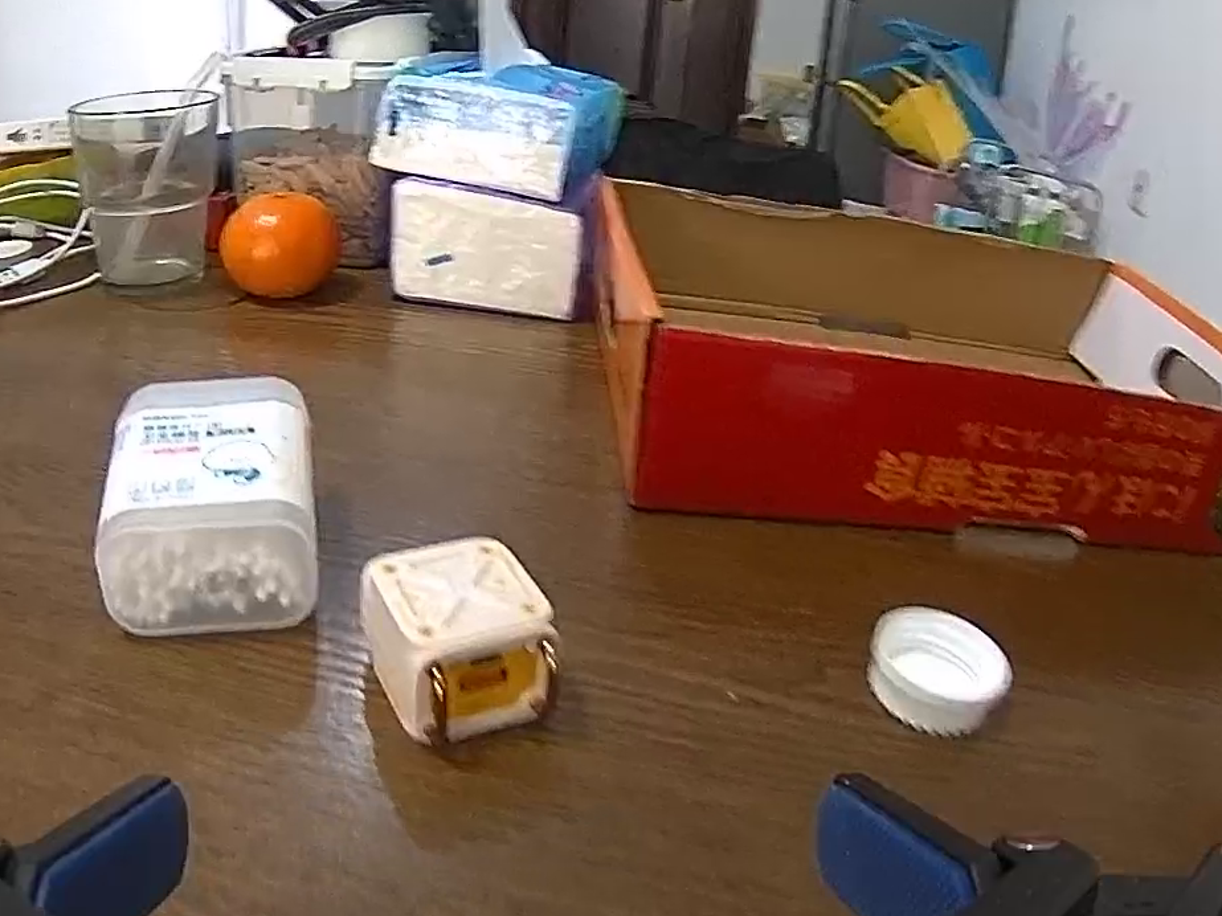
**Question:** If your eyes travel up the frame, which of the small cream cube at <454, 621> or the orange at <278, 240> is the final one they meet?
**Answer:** the orange

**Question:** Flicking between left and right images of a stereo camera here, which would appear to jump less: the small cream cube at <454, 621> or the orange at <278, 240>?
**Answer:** the orange

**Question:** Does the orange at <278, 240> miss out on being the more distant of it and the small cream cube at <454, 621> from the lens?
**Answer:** no

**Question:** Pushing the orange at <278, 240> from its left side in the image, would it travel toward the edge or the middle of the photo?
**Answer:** the middle

